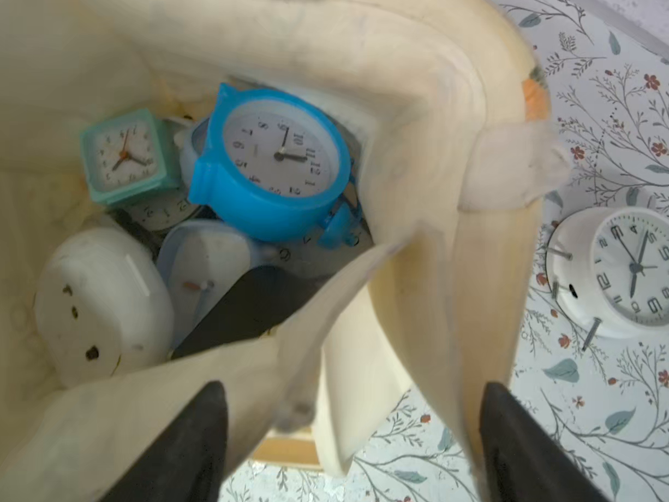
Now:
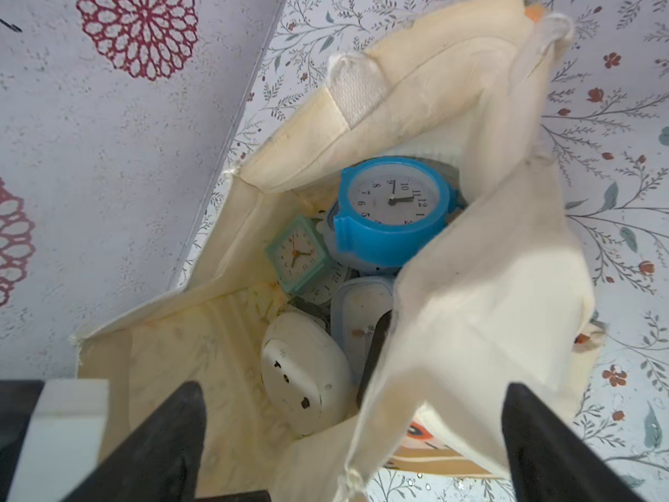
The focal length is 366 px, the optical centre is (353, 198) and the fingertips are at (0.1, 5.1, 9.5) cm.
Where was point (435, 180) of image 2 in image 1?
[337, 148]
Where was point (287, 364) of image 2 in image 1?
[85, 295]
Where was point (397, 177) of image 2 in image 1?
[292, 125]
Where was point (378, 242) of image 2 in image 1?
[249, 209]
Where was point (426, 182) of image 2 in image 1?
[327, 146]
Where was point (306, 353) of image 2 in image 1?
[119, 290]
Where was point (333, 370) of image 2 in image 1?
[151, 323]
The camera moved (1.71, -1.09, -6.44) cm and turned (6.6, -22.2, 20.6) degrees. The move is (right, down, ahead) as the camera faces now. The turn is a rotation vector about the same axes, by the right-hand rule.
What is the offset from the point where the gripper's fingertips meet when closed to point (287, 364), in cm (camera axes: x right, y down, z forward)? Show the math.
Same point in image 1: (85, 295)
Lens distortion: small, but non-square pixels can throw off triangulation
Estimated depth ≈ 34.0 cm
Right of the camera ≈ -6.1 cm
Down from the camera ≈ 14.4 cm
Offset = (right, down, depth) - fingertips = (-6.1, 14.4, 34.0) - (0.1, 5.1, 9.5) = (-6.2, 9.3, 24.5) cm
Between the fingers? no
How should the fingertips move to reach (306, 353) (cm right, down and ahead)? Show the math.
Same point in image 1: (119, 290)
Lens distortion: small, but non-square pixels can throw off triangulation
Estimated depth ≈ 34.0 cm
Right of the camera ≈ -4.4 cm
Down from the camera ≈ 13.4 cm
Offset = (right, down, depth) - fingertips = (-4.4, 13.4, 34.0) - (0.1, 5.1, 9.5) = (-4.5, 8.3, 24.5) cm
Between the fingers? no
